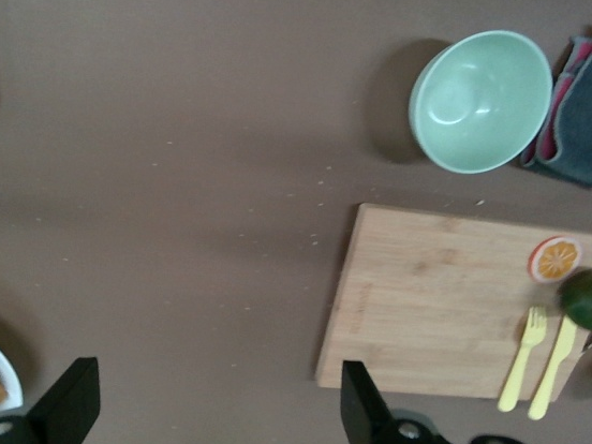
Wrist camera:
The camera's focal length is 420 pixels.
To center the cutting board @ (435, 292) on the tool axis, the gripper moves 22 centimetres to the right and 6 centimetres down.
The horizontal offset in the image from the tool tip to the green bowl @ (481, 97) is 23 centimetres to the right.
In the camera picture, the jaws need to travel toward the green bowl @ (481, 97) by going up.
